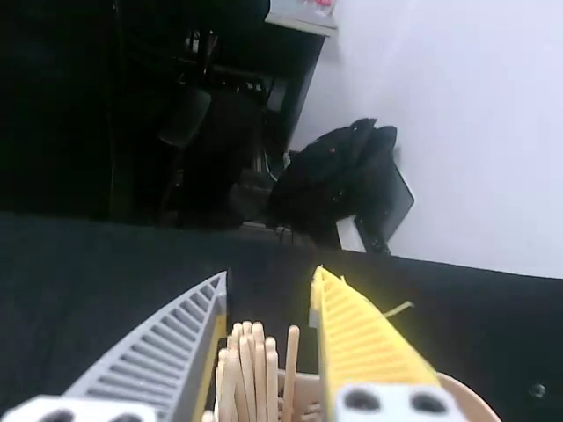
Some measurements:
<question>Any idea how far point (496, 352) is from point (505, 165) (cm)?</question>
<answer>32.1 cm</answer>
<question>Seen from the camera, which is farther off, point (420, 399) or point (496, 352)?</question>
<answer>point (496, 352)</answer>
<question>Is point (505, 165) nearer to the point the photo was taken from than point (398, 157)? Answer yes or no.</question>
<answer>yes</answer>
